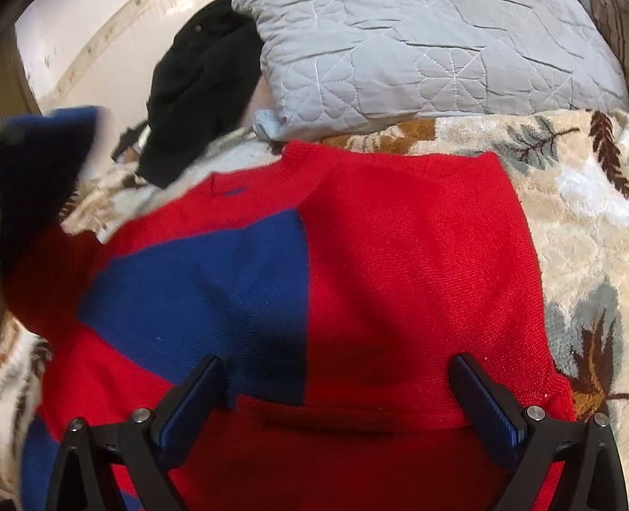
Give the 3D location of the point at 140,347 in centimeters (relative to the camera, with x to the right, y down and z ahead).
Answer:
(-11.4, 5.7, 14.4)

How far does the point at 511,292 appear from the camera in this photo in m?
0.101

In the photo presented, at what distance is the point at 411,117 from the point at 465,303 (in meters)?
0.204

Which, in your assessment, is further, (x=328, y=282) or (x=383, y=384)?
(x=328, y=282)

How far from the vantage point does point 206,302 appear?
0.488ft

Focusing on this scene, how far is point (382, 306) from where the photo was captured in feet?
0.384

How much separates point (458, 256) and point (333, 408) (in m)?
0.092

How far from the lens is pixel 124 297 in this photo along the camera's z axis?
174 millimetres

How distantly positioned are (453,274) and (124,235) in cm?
31.7

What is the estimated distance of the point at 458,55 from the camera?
19.2 centimetres

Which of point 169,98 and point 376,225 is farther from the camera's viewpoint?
point 169,98

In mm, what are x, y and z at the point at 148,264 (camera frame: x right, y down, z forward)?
(-133, 5, 189)

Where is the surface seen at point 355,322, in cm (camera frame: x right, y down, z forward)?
(1.8, 3.0, 11.9)

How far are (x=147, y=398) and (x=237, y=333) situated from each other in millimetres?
76

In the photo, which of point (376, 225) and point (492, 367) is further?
point (376, 225)

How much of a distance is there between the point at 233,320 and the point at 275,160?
0.200m

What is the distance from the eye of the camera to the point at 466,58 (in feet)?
0.626

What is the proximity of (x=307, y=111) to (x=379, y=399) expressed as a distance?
10.03 inches

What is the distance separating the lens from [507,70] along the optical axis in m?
0.182

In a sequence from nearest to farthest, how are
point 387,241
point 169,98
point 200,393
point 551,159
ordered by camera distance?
point 200,393, point 387,241, point 551,159, point 169,98

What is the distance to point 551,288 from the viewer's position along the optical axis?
0.103 meters

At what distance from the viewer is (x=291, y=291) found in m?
0.137

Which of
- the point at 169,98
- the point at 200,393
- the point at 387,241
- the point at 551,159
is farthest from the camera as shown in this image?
the point at 169,98
